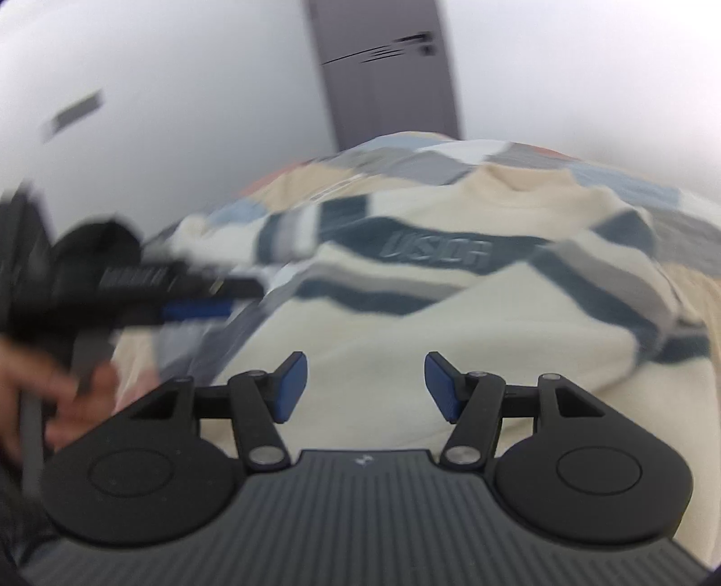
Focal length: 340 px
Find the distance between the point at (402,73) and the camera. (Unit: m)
1.32
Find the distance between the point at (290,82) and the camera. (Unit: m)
1.63
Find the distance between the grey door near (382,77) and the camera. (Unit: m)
1.42
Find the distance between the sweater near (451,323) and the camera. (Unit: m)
0.28
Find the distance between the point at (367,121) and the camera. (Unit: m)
1.67
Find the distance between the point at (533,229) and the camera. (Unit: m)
0.39
